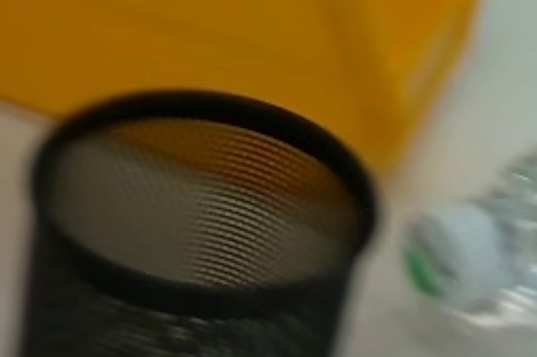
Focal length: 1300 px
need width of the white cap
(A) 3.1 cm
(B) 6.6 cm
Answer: A
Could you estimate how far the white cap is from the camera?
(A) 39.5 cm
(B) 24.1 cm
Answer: A
